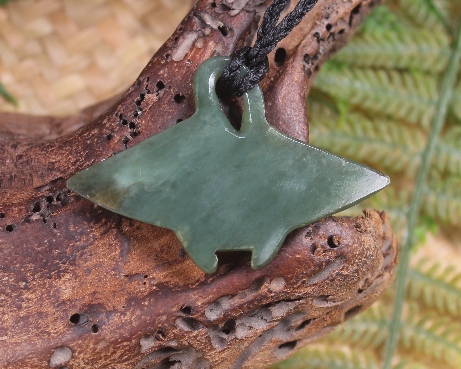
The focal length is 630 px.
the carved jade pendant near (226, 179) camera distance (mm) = 105
